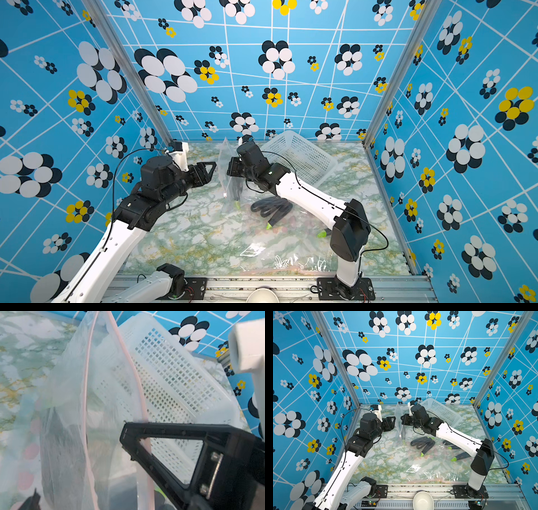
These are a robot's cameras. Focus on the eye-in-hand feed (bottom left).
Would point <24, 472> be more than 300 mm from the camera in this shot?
Yes

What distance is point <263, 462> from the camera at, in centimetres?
14.7 cm from the camera.

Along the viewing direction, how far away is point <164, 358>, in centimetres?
Around 64.5 cm.

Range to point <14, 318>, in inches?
19.5 in or so.

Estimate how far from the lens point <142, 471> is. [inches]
The camera is 7.9 in from point <142, 471>.

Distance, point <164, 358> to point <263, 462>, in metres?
That's roughly 0.523 m.

